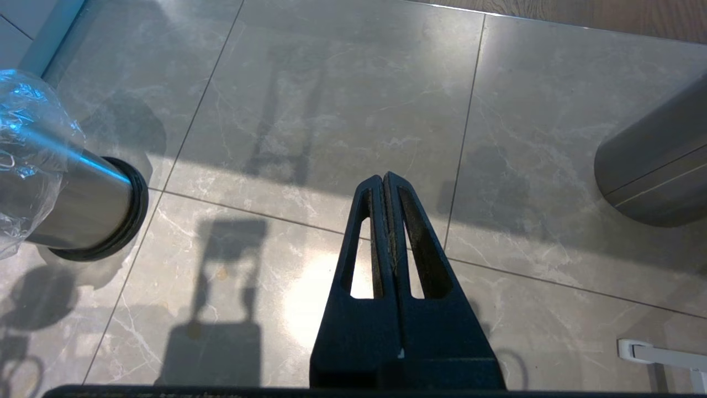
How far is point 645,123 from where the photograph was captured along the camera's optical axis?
1.955ft

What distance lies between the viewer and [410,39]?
0.813 metres

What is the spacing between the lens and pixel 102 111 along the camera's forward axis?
797mm

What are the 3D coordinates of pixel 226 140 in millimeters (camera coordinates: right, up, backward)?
(-280, 139, -762)

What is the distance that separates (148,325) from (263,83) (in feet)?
1.815

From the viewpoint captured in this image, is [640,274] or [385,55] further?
[385,55]

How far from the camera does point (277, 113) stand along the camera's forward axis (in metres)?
0.775

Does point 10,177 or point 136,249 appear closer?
point 10,177

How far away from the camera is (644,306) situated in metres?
0.625

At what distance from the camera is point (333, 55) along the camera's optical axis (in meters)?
0.811

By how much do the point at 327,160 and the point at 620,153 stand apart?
1.815 feet

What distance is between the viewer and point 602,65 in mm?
765

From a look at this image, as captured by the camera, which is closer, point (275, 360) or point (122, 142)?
point (275, 360)

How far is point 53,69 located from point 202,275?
2.105 ft

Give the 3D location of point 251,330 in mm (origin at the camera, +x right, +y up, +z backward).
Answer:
(-192, -231, -649)

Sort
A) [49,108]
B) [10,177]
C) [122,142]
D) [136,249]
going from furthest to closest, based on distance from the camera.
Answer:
[122,142], [136,249], [49,108], [10,177]

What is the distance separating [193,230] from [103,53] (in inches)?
20.45

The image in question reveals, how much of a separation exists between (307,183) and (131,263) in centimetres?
38.5

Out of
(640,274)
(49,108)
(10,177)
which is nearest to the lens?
(10,177)

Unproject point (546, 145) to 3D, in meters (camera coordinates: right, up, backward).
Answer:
(0.391, 0.123, -0.718)

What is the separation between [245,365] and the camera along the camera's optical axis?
63.2cm

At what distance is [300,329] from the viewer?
64.6 centimetres

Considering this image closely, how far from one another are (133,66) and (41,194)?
44.8 centimetres
